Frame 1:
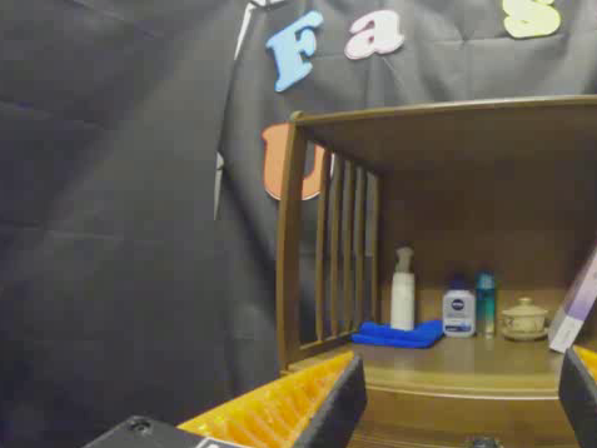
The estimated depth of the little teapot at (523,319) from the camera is 582 mm.
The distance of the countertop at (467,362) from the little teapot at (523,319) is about 158 mm.
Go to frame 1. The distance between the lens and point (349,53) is 1386 mm.
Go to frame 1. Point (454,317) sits 685 mm from the camera.
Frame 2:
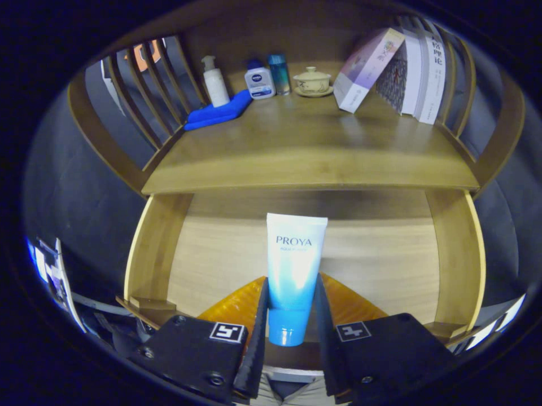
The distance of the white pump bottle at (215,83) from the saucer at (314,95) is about 239 mm.
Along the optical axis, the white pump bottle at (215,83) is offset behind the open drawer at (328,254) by 74 mm.
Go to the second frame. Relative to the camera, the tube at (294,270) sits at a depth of 116 mm.
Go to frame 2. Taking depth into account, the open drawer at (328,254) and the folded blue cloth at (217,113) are 378 mm apart.
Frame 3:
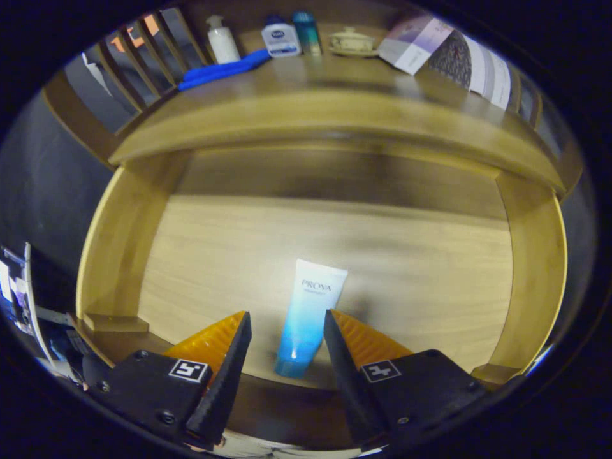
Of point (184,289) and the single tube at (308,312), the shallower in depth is the single tube at (308,312).
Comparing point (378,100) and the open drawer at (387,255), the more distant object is the open drawer at (387,255).
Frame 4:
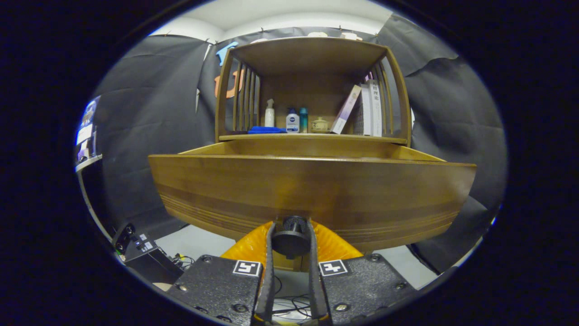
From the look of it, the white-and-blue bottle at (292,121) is 631 mm from the camera.
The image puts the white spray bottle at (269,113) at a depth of 633 mm.
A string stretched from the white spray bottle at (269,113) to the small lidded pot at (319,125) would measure 239 mm.
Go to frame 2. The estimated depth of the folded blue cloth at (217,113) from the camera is 330 mm.
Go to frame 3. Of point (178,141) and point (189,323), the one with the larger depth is point (189,323).
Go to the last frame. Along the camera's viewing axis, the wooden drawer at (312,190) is 130 mm out.
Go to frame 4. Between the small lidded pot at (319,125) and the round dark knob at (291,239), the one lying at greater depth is the small lidded pot.
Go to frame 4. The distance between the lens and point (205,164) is 144 mm.
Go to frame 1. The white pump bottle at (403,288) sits 738 mm from the camera.
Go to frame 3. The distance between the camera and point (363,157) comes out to 246 mm.
